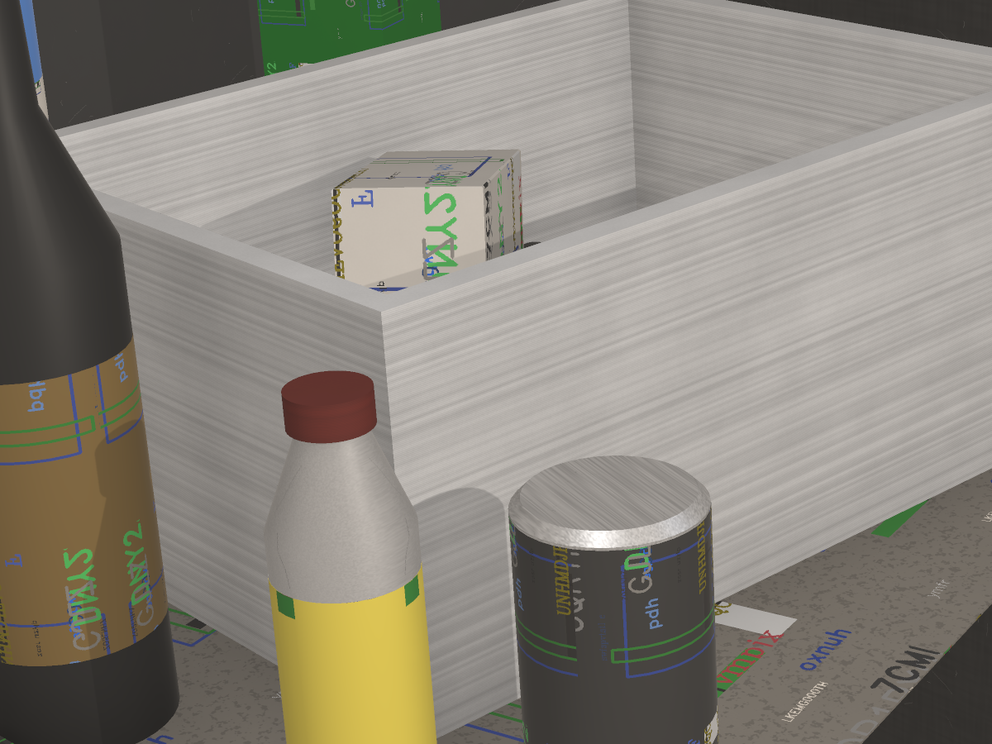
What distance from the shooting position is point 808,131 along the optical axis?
1148mm

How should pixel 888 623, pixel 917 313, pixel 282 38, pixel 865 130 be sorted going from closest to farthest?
1. pixel 888 623
2. pixel 917 313
3. pixel 865 130
4. pixel 282 38

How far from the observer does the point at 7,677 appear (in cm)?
84.6

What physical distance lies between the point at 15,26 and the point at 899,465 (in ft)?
1.399

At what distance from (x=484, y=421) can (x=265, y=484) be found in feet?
0.327

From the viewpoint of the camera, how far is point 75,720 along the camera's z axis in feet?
2.785

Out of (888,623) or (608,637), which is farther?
(888,623)

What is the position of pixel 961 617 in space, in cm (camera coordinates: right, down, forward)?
(18.3, 9.7, 91.3)

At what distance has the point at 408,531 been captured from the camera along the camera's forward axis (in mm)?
757

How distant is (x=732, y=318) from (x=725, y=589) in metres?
0.115

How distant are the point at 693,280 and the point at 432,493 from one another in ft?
0.457

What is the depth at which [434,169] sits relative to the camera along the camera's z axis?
41.09 inches

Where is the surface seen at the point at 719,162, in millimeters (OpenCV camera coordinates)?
(116, -109, 1204)

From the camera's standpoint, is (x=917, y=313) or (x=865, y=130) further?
(x=865, y=130)

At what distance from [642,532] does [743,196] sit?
0.678 ft

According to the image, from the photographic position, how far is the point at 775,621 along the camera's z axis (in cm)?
92.1

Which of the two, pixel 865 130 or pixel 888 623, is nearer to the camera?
pixel 888 623

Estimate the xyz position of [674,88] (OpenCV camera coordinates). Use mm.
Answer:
(94, -148, 1214)

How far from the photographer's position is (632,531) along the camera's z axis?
72.7 cm

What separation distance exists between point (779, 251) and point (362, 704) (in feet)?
0.872

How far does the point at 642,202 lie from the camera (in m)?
1.259

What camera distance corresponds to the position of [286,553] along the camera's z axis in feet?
2.458

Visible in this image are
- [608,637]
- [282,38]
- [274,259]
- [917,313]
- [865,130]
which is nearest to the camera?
[608,637]
